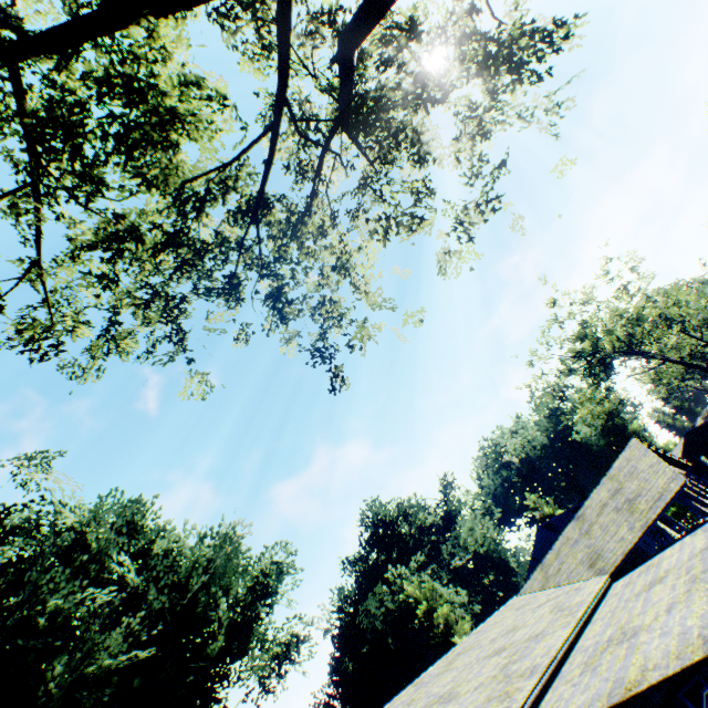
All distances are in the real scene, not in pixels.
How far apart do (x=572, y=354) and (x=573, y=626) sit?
38963mm

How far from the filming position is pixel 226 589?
32938 millimetres

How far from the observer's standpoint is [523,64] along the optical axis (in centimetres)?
644

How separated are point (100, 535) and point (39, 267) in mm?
26365

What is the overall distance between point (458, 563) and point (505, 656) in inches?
1477

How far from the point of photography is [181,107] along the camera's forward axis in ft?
27.7

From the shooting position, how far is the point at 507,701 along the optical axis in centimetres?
689

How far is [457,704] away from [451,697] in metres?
0.82

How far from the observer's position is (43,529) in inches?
1119

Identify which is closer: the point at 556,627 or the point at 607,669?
the point at 607,669

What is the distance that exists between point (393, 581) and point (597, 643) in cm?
4001

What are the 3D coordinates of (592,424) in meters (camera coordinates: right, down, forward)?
(53.24, 15.69, 79.06)

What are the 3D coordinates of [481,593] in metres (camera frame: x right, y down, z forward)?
(17.44, 32.69, 48.31)

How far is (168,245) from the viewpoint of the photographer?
32.4 ft

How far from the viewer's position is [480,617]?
38.9m

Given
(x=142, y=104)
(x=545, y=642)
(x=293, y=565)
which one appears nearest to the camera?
(x=142, y=104)

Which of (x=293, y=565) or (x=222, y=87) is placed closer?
(x=222, y=87)

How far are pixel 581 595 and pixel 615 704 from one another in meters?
8.63

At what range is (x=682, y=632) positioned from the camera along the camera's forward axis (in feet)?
17.6

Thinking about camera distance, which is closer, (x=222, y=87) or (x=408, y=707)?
(x=222, y=87)

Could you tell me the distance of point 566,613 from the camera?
35.0 feet

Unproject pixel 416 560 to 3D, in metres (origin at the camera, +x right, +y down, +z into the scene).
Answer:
(7.85, 25.90, 44.44)

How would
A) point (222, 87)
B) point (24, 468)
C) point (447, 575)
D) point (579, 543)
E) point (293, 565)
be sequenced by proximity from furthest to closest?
point (447, 575) → point (293, 565) → point (24, 468) → point (579, 543) → point (222, 87)
